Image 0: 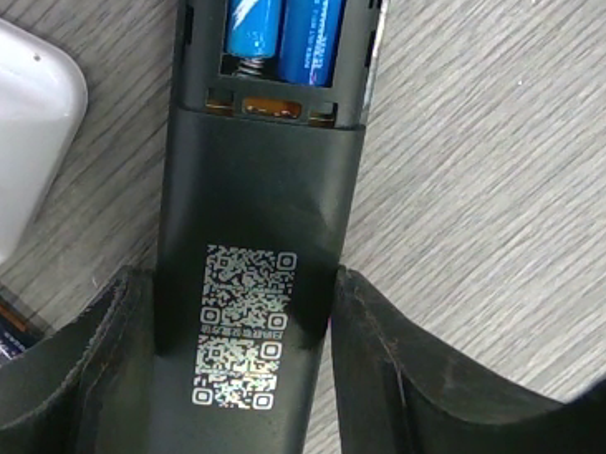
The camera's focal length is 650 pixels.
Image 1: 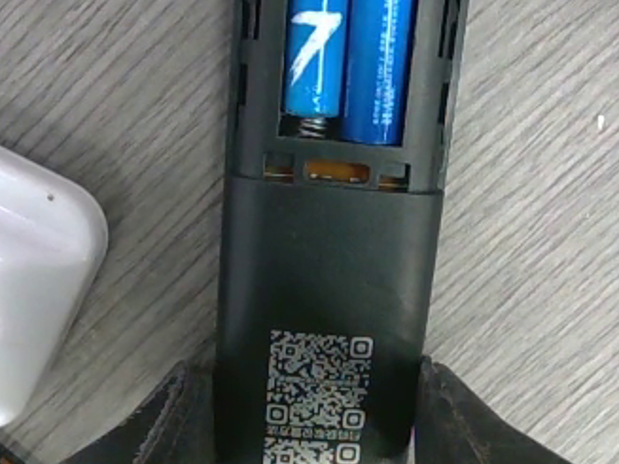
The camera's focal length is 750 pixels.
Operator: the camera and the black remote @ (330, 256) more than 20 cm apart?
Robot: Nope.
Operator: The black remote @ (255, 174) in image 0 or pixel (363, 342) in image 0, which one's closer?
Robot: Pixel (363, 342) in image 0.
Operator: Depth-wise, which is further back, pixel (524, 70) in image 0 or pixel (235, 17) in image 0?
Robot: Pixel (524, 70) in image 0.
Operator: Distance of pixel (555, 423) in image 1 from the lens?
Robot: 15.8 cm.
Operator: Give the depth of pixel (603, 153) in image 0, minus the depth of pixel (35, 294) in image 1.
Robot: 2.9 cm.
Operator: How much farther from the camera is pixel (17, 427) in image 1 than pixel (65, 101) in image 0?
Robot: 3.3 cm.
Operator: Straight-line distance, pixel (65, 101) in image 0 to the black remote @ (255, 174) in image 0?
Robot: 3.9 cm.
